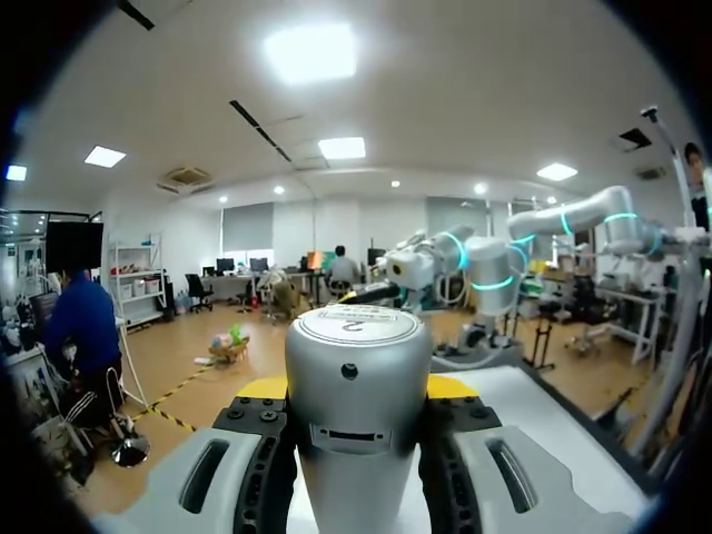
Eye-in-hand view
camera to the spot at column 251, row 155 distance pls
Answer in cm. The camera is 282.8 cm from the spot at column 251, row 155.
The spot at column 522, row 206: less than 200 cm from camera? No.
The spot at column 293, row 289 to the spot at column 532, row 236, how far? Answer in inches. Best guess: 134.5 in.
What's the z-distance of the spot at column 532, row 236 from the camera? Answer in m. It's roughly 0.617 m from the lens.
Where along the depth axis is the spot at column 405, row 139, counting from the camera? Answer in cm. Depth: 272.7 cm.
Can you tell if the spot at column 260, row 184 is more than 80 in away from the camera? Yes.
